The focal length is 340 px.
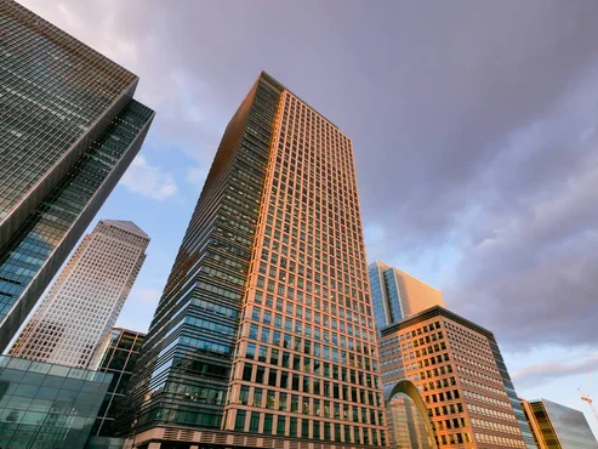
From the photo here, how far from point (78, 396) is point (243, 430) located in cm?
2128

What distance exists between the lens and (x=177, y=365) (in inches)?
2014

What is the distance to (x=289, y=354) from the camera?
58681 millimetres

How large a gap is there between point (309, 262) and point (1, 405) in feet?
164

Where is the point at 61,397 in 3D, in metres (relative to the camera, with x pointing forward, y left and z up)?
(44.42, 28.98, -21.15)

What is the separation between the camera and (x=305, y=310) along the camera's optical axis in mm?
66098

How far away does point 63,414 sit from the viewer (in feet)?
143

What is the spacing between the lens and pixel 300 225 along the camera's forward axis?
77.7 meters

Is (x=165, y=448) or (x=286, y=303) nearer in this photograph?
(x=165, y=448)

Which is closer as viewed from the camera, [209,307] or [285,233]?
[209,307]

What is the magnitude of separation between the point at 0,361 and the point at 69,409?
9.82m

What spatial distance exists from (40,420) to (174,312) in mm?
24306

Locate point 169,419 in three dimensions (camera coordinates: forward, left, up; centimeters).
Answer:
(4664, 1687, -2547)

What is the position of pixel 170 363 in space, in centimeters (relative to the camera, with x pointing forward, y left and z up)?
(5158, 1854, -2014)

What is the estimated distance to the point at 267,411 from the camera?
51.6 m

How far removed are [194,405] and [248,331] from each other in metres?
12.4

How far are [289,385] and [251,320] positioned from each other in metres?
11.8

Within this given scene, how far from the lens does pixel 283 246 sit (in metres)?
71.2

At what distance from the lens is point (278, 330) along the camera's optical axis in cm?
6016

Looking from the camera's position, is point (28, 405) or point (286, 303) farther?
point (286, 303)

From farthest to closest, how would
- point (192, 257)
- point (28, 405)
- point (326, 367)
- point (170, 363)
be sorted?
point (192, 257), point (326, 367), point (170, 363), point (28, 405)

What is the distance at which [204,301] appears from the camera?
58.1 metres

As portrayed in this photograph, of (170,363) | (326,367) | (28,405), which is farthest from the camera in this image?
(326,367)
